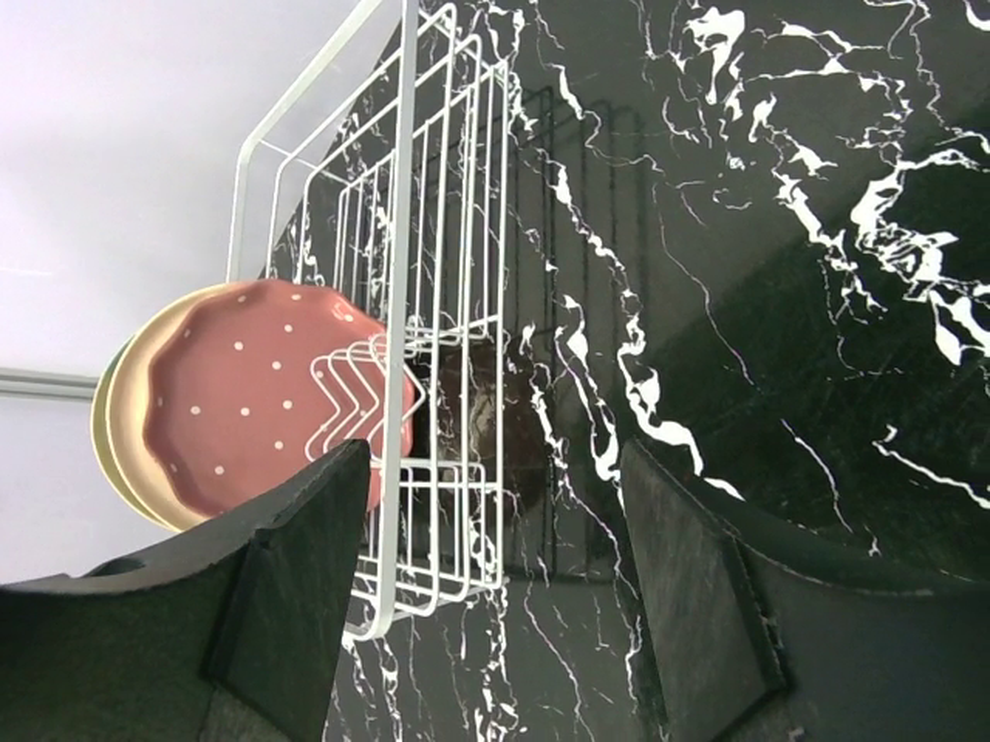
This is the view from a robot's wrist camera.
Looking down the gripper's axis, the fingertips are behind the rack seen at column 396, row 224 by 8.1 inches.
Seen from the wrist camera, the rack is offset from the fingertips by 2.2 inches left.
